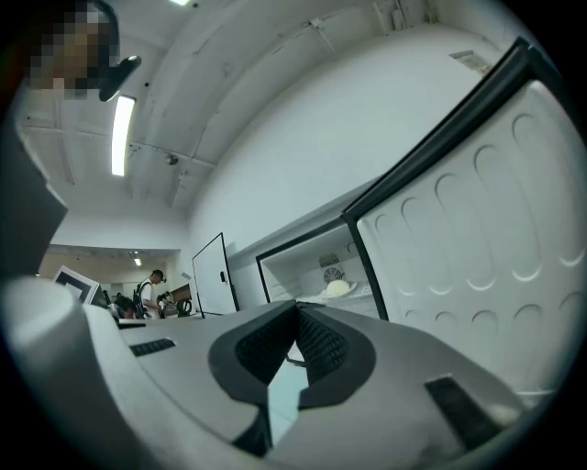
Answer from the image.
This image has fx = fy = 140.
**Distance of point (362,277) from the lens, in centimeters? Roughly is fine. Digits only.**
49

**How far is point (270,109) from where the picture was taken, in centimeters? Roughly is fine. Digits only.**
130

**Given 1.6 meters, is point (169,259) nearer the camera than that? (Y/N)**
N

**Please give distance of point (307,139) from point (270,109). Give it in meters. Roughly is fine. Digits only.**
0.87

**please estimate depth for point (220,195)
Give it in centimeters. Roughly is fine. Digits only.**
171

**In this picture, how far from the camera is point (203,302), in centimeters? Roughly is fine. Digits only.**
166

